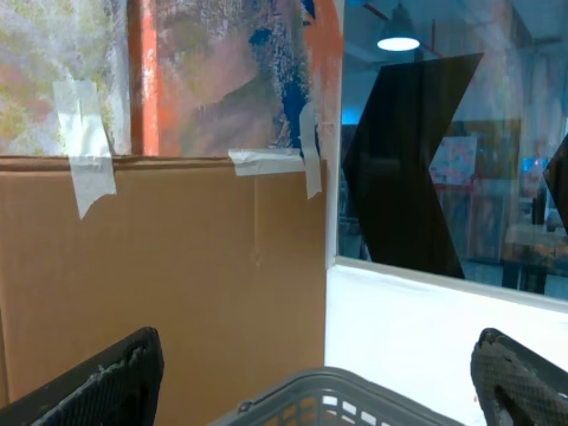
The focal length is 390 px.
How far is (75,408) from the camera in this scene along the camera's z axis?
7.0 centimetres

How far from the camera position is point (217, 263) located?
0.651 metres

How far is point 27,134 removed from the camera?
449 mm

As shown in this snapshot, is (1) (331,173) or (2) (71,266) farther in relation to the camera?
(1) (331,173)

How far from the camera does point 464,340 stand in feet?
2.303

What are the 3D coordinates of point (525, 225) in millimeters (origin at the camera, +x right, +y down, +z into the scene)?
(428, 22, 644)

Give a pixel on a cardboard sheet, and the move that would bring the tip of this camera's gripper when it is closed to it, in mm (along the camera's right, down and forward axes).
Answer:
(147, 272), offset (-199, 51, 466)

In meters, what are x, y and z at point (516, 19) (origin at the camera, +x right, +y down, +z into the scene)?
(0.401, -0.334, 0.626)

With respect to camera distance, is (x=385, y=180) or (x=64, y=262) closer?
(x=64, y=262)

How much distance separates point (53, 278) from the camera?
0.475 meters

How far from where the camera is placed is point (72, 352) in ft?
1.637

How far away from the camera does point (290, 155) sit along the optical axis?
764 millimetres

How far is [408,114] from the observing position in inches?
30.39

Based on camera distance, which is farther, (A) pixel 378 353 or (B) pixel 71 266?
(A) pixel 378 353

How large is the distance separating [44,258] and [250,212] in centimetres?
32.1

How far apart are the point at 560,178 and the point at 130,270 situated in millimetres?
686

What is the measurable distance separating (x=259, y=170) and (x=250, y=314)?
264 millimetres

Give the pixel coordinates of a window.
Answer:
[515,141]

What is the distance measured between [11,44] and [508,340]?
531 mm
